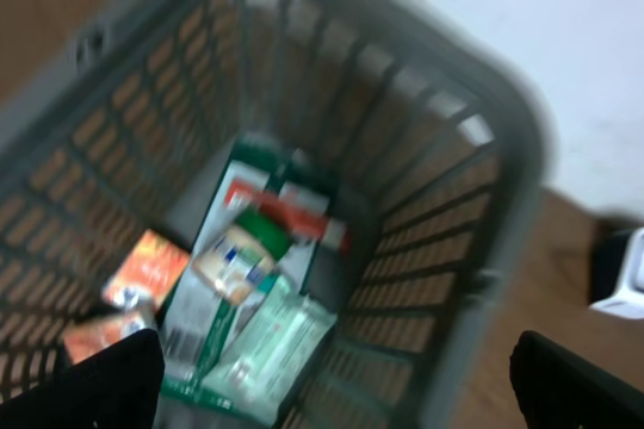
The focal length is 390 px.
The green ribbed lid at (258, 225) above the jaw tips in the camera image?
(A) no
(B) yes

B

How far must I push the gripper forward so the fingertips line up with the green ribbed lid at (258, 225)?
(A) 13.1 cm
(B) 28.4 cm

B

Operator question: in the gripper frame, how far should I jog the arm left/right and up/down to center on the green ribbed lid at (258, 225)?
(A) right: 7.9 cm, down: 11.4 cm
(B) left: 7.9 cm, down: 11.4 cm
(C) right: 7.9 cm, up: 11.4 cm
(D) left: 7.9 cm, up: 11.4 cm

B

